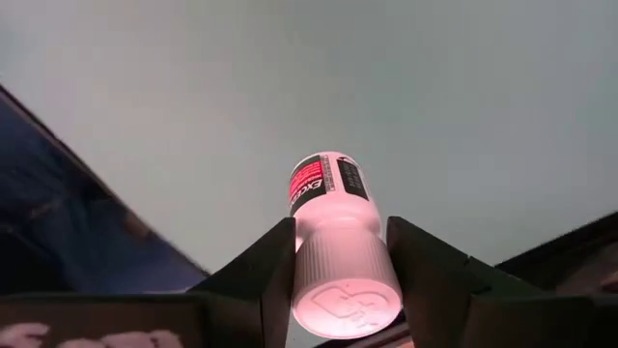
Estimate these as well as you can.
**Question:** How far does the camera sit from pixel (81,115)?
**Answer:** Along the camera's viewing axis, pixel (81,115) is 237 millimeters out.

**Question:** need distance the white bottle @ (336,241) to pixel (415,142)
**Answer:** The direct distance between the white bottle @ (336,241) and pixel (415,142) works out to 107 millimeters.

**Question:** am i right that pixel (465,128) is further from camera than the white bottle @ (336,241)
(yes/no)
**Answer:** yes

**Question:** How far into the scene is pixel (516,249), counting from the camera?
**Answer:** From where the picture was taken, pixel (516,249) is about 188 millimeters away.

**Question:** From where this photo was taken, how far away is pixel (182,236)?
**Answer:** From the viewpoint of this photo, pixel (182,236) is 264 millimeters away.

**Question:** Give me the range from the camera to pixel (477,162).
**Answer:** From where the picture was taken, pixel (477,162) is about 171 millimeters away.

